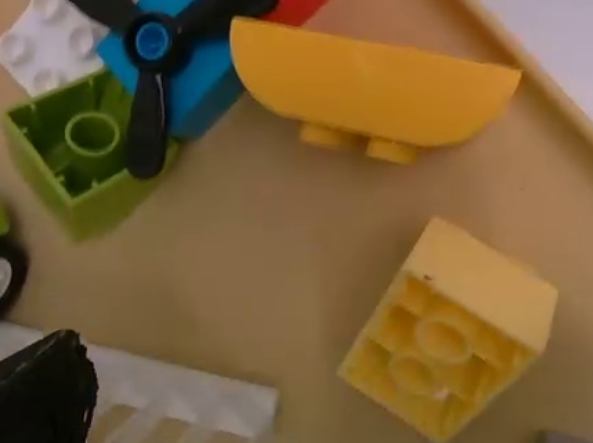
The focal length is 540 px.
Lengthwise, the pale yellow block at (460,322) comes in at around 0.046 meters.
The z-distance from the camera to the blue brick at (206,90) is 0.138 meters.
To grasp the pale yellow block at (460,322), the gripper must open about 0.032 meters.
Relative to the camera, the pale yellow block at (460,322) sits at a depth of 0.114 meters.
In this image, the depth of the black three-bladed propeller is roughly 0.135 meters.
